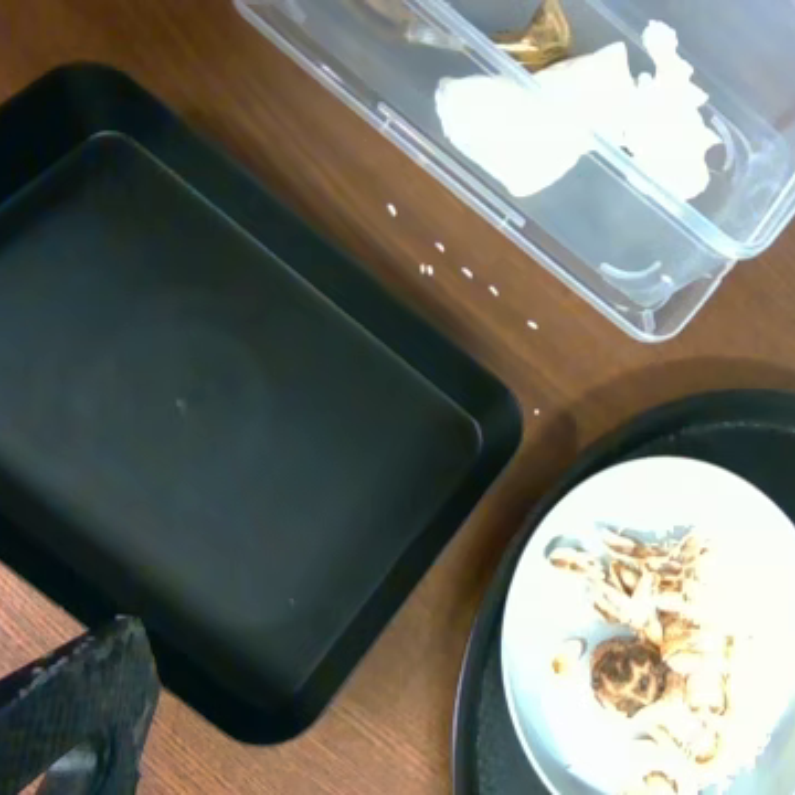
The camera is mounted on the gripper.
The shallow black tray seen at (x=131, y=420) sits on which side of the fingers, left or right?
Left
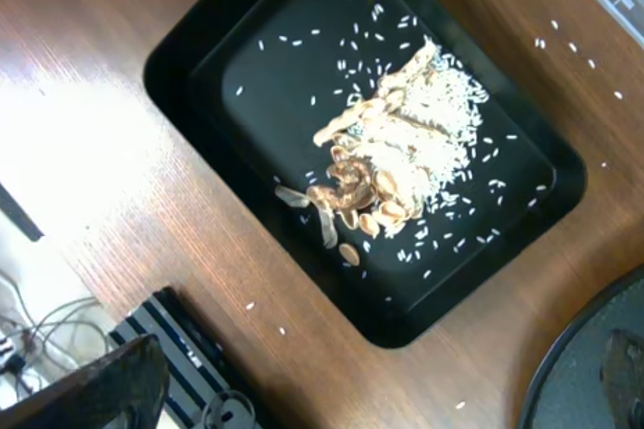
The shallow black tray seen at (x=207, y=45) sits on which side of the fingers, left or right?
Left
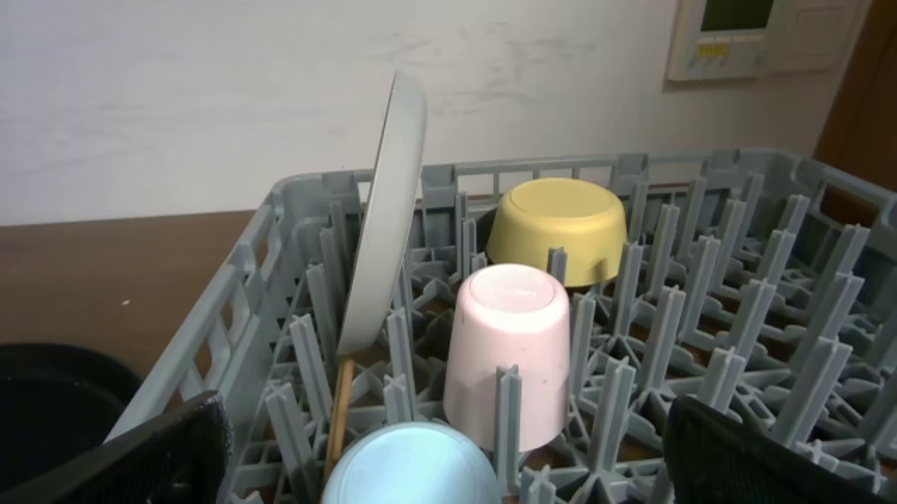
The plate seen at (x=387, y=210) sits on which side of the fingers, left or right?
Left
